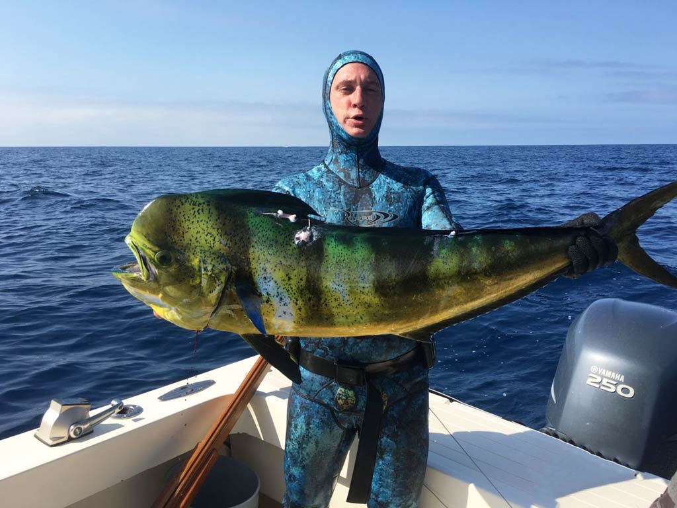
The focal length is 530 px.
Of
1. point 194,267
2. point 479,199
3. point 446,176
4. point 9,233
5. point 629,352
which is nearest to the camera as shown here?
point 194,267

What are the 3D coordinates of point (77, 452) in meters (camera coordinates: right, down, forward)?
(-1.59, 1.21, 3.23)

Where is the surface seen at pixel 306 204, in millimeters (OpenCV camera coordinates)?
(-131, -201, 2166)

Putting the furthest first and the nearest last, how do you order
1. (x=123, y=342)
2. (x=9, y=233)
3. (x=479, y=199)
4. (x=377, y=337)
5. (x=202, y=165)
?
(x=202, y=165) → (x=479, y=199) → (x=9, y=233) → (x=123, y=342) → (x=377, y=337)

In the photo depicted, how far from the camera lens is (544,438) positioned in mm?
3736

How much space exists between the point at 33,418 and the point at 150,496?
3.57 metres

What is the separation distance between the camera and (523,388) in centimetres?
782

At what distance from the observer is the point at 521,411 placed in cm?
722

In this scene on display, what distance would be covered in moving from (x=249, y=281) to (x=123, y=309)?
9.42 metres

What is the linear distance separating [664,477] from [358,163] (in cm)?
365

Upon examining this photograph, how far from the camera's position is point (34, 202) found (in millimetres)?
26562

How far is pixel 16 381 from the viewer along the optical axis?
294 inches

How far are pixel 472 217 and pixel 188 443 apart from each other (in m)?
17.0

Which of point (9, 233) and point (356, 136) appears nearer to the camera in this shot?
point (356, 136)

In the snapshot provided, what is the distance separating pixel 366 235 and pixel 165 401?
2.63m

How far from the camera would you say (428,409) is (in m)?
2.83

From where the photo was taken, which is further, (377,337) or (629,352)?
(629,352)

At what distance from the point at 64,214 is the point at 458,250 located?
78.6 ft

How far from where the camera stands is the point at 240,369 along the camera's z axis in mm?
4605

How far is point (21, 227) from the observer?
62.6 feet

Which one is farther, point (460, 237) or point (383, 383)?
point (383, 383)

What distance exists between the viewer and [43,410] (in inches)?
269

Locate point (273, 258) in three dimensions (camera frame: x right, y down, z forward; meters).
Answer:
(-0.24, 0.02, 1.98)
